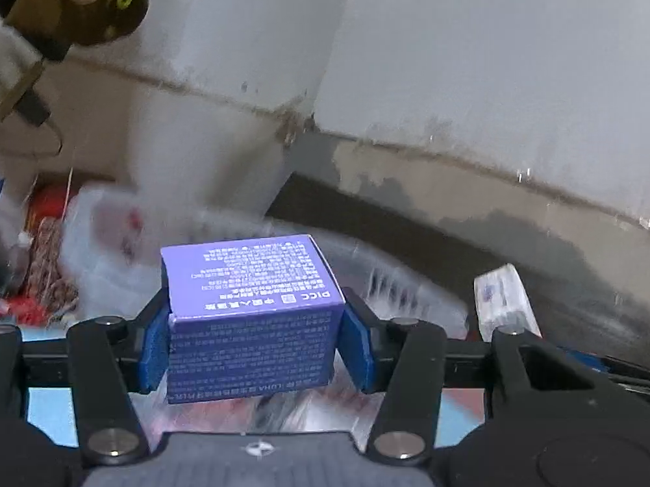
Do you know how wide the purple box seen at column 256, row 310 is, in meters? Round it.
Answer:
Roughly 0.05 meters.
